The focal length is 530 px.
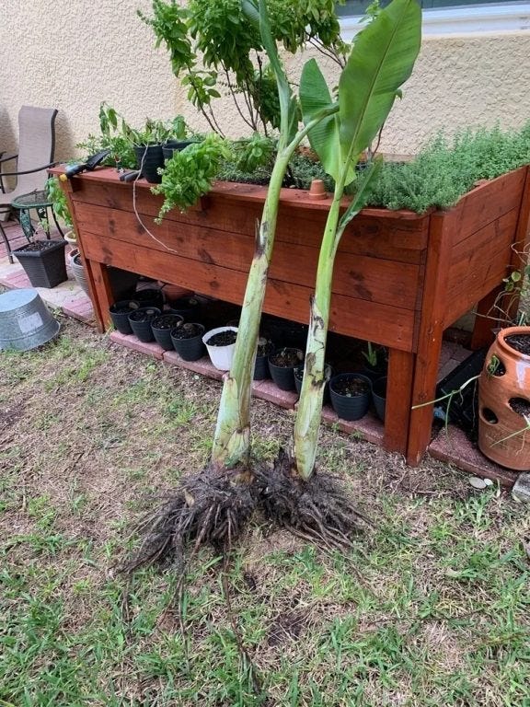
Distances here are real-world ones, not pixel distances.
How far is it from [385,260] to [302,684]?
154cm

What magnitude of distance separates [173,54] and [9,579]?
2.57m

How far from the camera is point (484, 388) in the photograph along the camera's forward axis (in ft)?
7.49

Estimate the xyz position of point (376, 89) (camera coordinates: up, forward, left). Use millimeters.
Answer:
(868, 1729, -368)

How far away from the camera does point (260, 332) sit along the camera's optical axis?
339 cm

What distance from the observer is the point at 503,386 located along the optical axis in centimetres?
216

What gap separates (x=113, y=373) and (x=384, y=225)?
2.13m

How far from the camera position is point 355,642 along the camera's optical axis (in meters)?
1.73

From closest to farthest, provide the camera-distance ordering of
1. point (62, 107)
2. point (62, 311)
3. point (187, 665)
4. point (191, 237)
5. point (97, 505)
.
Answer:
point (187, 665) → point (97, 505) → point (191, 237) → point (62, 311) → point (62, 107)

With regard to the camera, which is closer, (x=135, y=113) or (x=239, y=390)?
(x=239, y=390)

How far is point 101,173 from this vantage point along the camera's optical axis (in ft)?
10.7

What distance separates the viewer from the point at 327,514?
6.72 feet

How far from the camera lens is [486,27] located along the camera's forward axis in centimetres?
273

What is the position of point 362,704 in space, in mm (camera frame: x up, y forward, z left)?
(-1052, 1573, -291)

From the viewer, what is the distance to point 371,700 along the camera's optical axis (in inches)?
62.4

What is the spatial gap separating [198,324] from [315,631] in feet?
6.98

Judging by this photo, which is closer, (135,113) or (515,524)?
(515,524)

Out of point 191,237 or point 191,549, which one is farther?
point 191,237

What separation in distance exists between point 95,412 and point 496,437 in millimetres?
2155

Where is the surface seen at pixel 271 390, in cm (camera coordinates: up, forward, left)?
(-21, 299, -4)

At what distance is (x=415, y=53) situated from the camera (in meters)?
1.66

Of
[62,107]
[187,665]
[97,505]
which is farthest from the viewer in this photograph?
[62,107]

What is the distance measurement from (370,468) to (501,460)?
22.2 inches
